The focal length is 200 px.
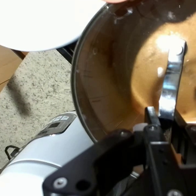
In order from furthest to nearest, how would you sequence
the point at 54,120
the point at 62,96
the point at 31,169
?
the point at 62,96 > the point at 54,120 > the point at 31,169

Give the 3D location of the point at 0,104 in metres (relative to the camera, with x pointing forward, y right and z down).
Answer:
(0.664, -0.299, 0.021)

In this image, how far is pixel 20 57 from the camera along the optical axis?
1550 mm

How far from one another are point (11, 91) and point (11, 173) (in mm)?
297

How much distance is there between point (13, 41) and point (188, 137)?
0.915 feet

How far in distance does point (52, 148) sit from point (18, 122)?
0.310 meters

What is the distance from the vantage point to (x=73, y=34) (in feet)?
0.857

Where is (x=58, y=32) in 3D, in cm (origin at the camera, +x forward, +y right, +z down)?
(27.7, -5.2, -8.8)

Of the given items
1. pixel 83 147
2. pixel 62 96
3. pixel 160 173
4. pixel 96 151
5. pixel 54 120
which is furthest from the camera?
pixel 62 96

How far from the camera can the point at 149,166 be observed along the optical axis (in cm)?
8.9

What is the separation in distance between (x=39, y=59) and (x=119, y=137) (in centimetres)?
45.8

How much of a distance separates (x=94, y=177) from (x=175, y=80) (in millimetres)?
93

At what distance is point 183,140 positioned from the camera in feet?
0.412

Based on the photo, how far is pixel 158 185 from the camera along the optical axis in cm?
7.1

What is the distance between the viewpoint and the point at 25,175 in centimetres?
36.7

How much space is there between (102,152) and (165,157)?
0.032 meters

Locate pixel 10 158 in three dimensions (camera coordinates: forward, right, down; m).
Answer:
(0.777, -0.317, 0.220)

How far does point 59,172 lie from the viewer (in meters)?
0.092

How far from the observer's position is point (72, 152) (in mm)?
399

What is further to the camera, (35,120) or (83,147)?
(35,120)

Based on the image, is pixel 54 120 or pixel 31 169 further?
pixel 54 120

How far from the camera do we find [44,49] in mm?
285

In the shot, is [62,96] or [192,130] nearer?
[192,130]
